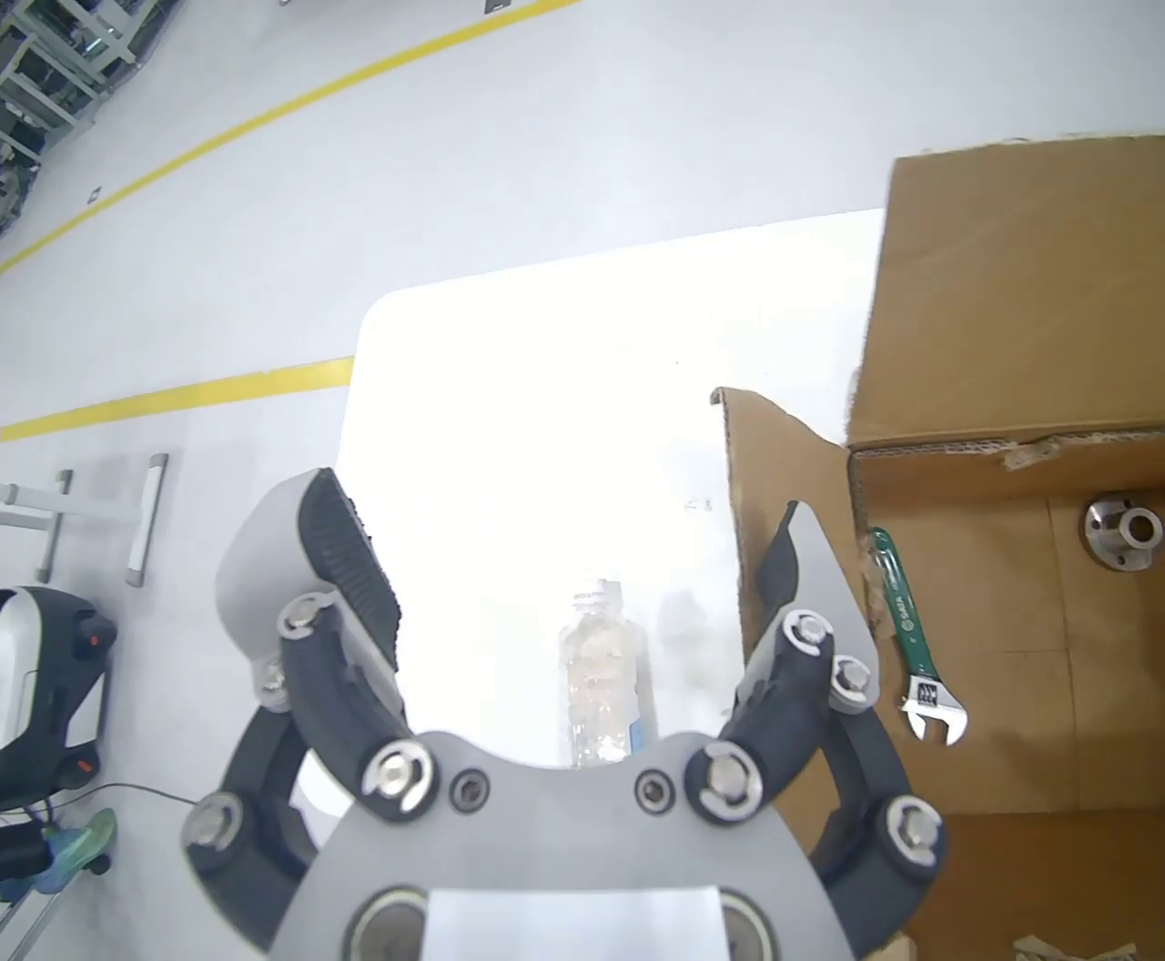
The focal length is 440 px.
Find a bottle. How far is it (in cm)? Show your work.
Position in the image: (601, 674)
Edge pixels: (564, 676), (649, 667)
Size in the image = sqrt((649 - 564)^2 + (676 - 667)^2) = 85 px
True size ≈ 7.4 cm
Depth = focal length * true size / size in the image = 440 * 7.4 / 85 = 38.3 cm
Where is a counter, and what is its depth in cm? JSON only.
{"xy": [546, 383], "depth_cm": 45.6}
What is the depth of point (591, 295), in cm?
46.5
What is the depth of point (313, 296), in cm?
151.2
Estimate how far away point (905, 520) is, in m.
0.328
